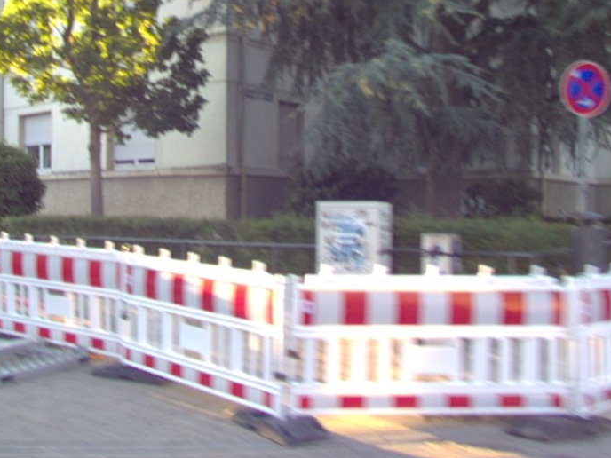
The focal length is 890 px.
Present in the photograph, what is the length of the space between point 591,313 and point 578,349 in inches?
10.8

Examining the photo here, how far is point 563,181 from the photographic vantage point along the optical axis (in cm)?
2580

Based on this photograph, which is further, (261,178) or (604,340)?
(261,178)

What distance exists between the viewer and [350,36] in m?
16.6

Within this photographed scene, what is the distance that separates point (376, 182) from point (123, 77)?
6.28 metres

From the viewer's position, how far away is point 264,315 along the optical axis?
643cm

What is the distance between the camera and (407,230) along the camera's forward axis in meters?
10.4

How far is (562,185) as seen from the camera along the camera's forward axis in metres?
25.9

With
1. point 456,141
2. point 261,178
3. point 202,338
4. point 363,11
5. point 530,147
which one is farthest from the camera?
point 261,178

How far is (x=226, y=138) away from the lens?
1998cm

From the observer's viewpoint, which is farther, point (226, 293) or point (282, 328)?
point (226, 293)

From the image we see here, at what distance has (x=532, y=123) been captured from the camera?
14.4m

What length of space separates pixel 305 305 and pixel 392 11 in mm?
7811

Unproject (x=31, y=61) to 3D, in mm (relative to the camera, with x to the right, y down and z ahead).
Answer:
(-4695, -2809, 14686)

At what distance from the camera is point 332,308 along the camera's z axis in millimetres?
6355

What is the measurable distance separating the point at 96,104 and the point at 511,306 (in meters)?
10.3

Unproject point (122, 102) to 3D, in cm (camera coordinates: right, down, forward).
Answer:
(-353, -238, 1674)

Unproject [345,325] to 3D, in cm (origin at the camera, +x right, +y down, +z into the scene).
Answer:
(27, 66, 641)

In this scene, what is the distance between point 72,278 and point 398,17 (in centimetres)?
678

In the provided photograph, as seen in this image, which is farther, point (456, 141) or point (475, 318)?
point (456, 141)

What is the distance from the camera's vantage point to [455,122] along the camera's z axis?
1435 cm

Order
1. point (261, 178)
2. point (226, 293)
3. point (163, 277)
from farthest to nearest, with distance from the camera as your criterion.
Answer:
point (261, 178), point (163, 277), point (226, 293)

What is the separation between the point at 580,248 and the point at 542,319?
3730 millimetres
